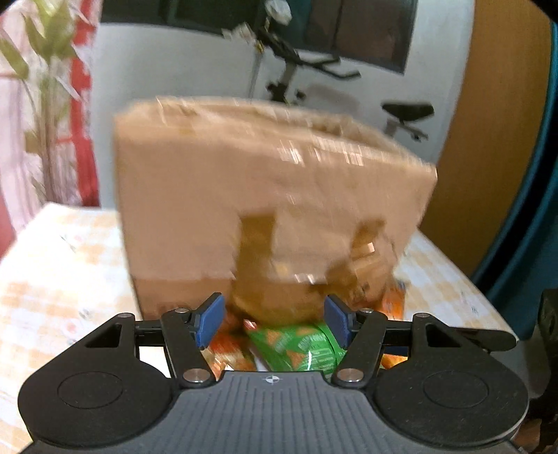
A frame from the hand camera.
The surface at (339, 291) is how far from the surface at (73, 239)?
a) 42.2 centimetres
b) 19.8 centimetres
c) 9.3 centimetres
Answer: a)
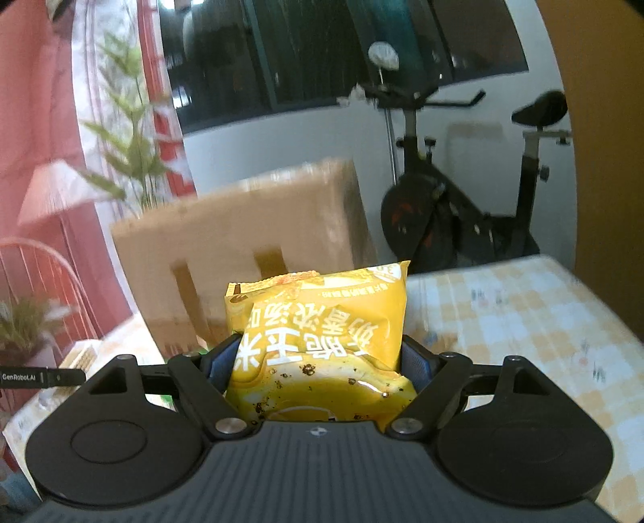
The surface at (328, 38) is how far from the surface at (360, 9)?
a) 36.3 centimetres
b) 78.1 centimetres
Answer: a)
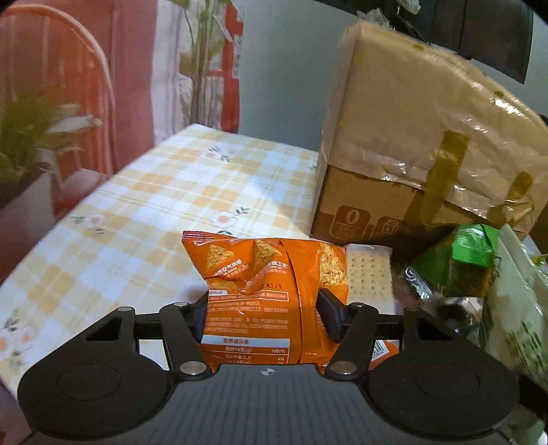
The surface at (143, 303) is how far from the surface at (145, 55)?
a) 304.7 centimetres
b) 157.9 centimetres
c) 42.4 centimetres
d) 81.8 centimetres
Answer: c)
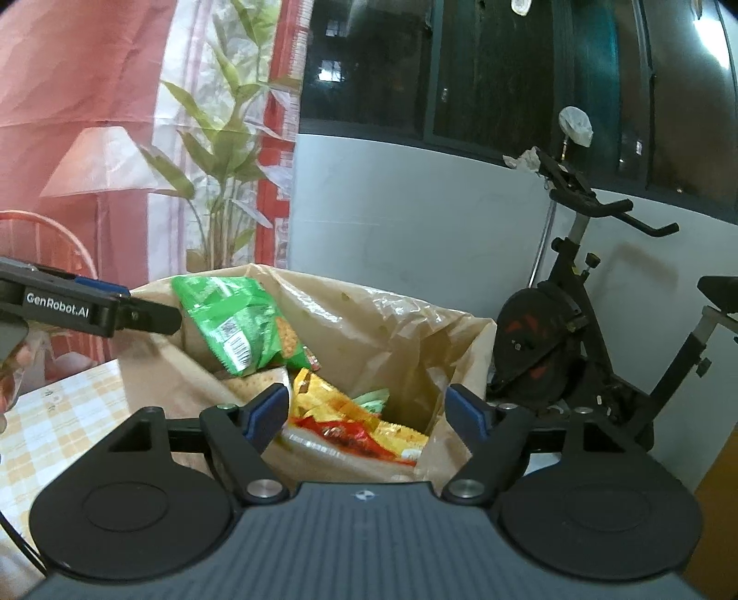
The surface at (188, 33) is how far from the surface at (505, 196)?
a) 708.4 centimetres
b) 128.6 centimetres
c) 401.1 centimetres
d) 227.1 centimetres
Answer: b)
